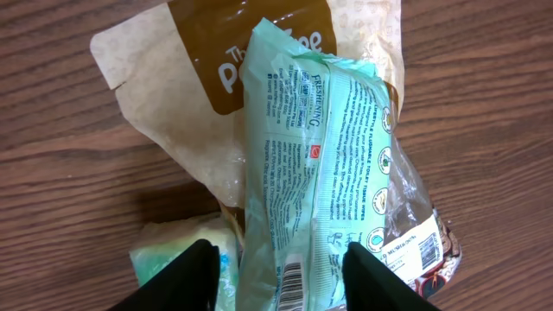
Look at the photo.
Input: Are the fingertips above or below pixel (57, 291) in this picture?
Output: above
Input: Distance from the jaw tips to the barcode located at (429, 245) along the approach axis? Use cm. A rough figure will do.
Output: 5 cm
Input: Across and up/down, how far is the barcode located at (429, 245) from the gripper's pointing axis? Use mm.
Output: right: 90 mm, down: 48 mm
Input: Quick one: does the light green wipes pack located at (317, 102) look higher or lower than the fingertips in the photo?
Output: higher
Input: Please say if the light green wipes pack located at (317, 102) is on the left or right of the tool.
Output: right
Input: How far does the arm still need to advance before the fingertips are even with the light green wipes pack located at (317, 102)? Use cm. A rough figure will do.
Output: 4 cm
